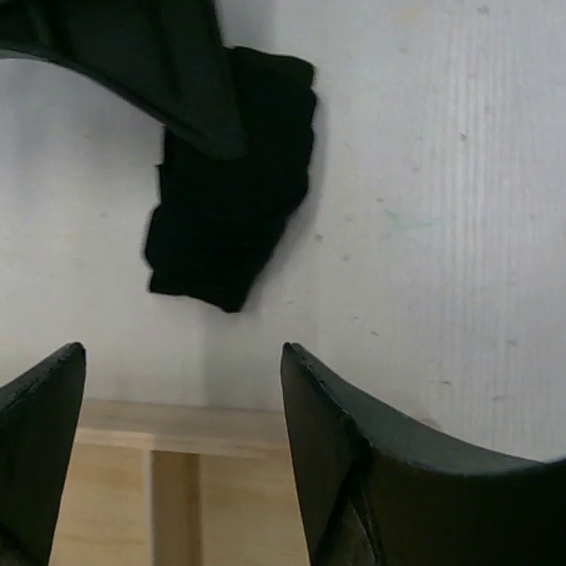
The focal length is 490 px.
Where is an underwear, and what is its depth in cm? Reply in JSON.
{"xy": [230, 217], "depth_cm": 22.6}
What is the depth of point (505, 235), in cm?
20.7
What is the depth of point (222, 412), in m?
0.227
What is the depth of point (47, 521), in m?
0.111
